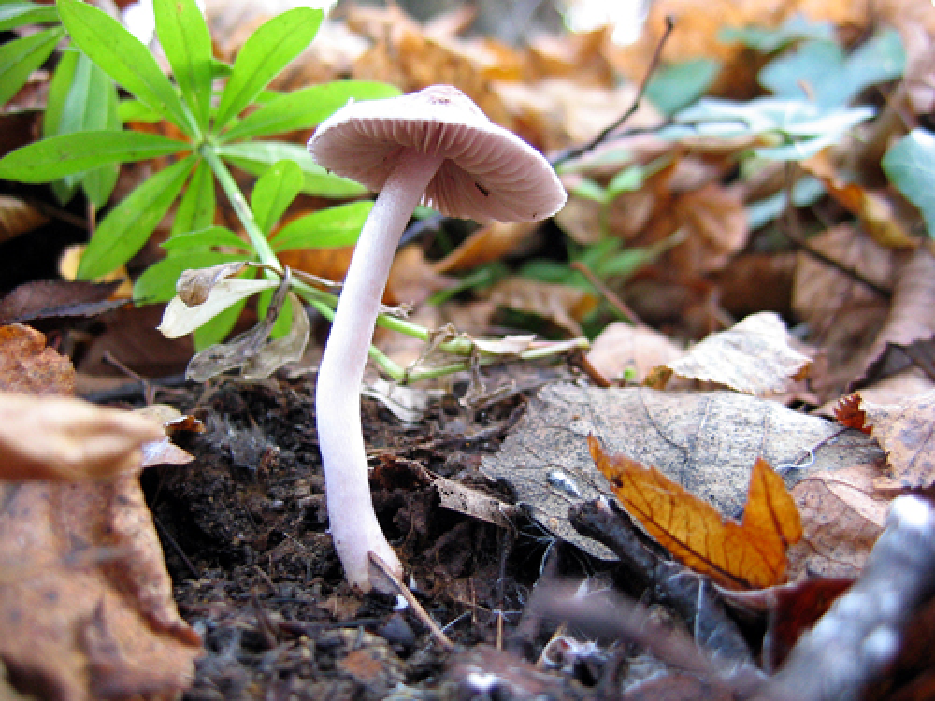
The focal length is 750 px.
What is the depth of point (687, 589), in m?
0.073
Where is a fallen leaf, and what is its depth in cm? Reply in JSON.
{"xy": [664, 443], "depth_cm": 9.8}
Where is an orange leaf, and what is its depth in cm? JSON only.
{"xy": [705, 524], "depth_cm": 7.4}
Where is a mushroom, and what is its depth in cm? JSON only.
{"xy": [402, 176], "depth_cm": 9.1}
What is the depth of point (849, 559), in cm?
7.8
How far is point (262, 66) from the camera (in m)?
0.105
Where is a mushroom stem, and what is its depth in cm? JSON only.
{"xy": [352, 365], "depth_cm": 8.7}
